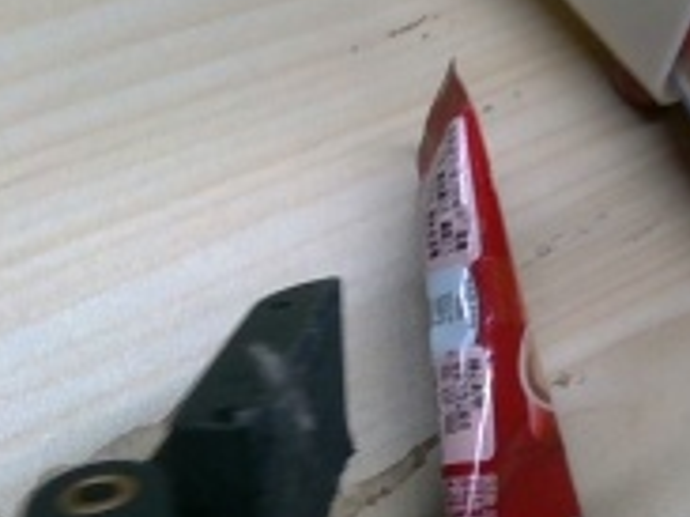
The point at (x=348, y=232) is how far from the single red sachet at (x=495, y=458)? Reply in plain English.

The real-world distance between the single red sachet at (x=495, y=458) and the point at (x=348, y=232) is approximately 5.4 cm.

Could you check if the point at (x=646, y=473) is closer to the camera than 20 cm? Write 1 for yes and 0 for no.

1

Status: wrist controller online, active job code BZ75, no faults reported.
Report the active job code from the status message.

The active job code is BZ75.

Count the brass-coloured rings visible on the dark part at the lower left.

One

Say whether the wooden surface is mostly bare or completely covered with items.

Mostly bare

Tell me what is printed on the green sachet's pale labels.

The sachet is red, not green; its print is too blurry to read.

